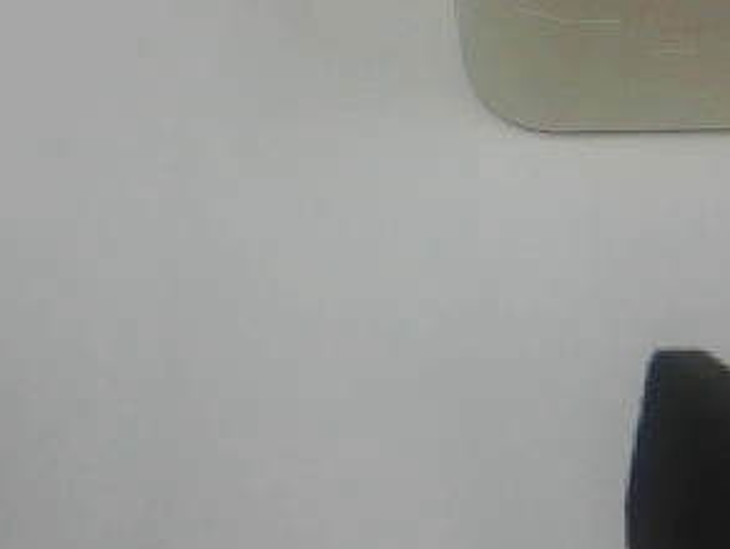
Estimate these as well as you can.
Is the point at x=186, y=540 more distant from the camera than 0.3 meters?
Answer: yes
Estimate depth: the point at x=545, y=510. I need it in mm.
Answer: The camera is 371 millimeters from the point at x=545, y=510.
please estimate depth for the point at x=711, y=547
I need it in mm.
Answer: It's roughly 108 millimeters from the lens.
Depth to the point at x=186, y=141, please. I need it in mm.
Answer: Its depth is about 436 millimeters.
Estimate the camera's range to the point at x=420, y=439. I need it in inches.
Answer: The depth is 15.0 inches.
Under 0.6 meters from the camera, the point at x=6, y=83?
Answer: yes
